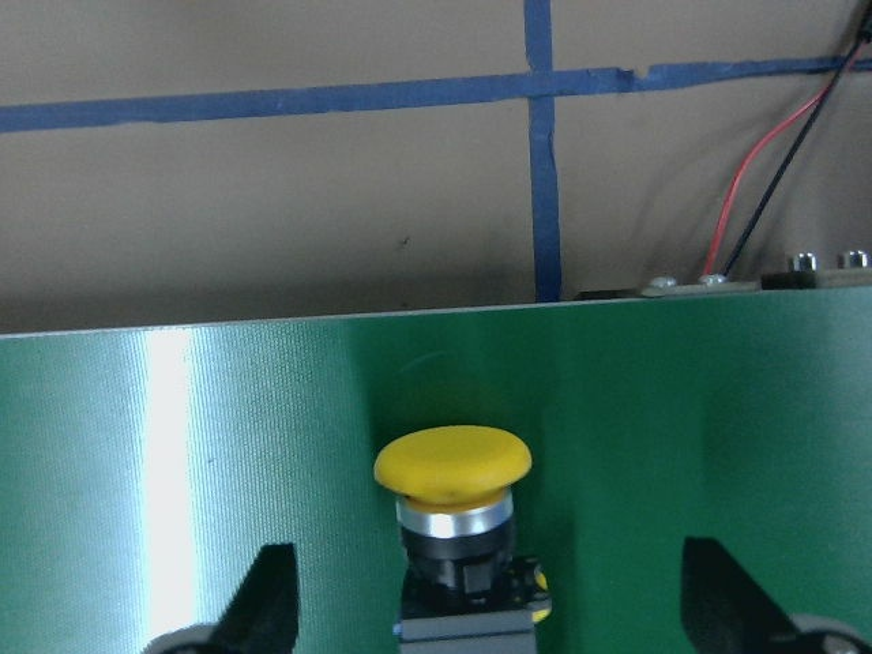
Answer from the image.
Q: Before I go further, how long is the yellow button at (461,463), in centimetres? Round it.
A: 4
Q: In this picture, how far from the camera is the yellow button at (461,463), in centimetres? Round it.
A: 16
